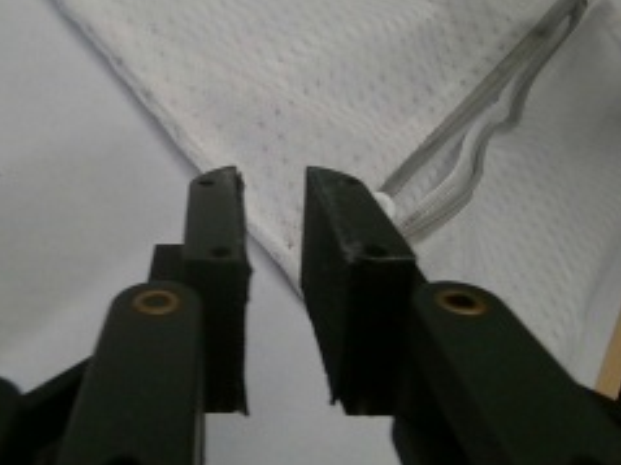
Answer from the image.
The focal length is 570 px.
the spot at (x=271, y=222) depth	170 mm.
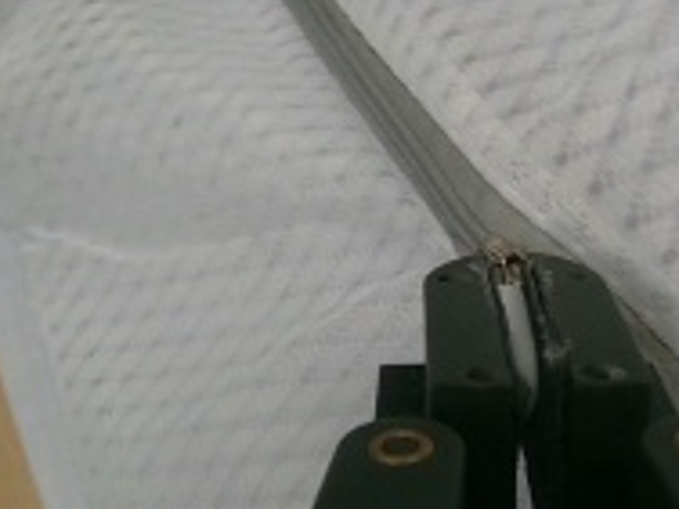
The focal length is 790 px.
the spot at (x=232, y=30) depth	186 mm.
